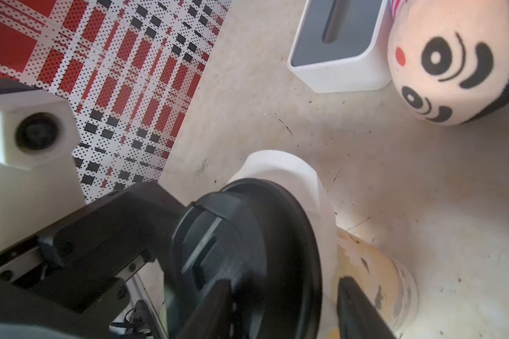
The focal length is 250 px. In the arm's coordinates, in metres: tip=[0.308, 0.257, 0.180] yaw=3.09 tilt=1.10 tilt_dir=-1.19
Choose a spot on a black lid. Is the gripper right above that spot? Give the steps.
Black lid: pixel (243, 237)
Where the gripper would land: (284, 300)
Offset right in the image ≈ -0.009 m
Offset up in the image ≈ 0.021 m
Image right, in the arm's axes = (cos(yaw), sin(yaw)) = (cos(3.09), sin(3.09)) = (-0.999, 0.052)
Image up, in the arm's axes = (-sin(yaw), cos(yaw)) = (-0.052, -0.999)
Move = offset right × image right + offset up × image up = -0.009 × (-0.999, 0.052) + 0.021 × (-0.052, -0.999) = (0.008, -0.021) m
New position = tip + move = (0.308, 0.257) + (0.008, -0.021) = (0.316, 0.236) m
Distance to move = √(0.008² + (-0.021)²) = 0.022 m
Lined up (within 0.02 m)? 0.022 ≥ 0.02, so no
